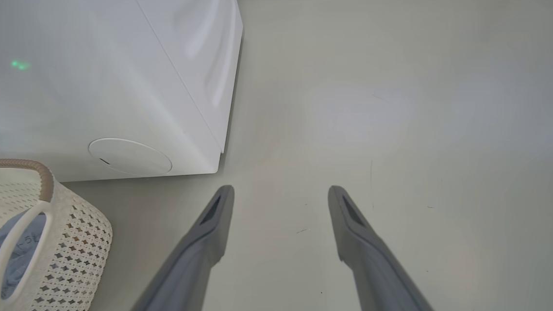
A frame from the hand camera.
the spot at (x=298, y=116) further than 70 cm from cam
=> no
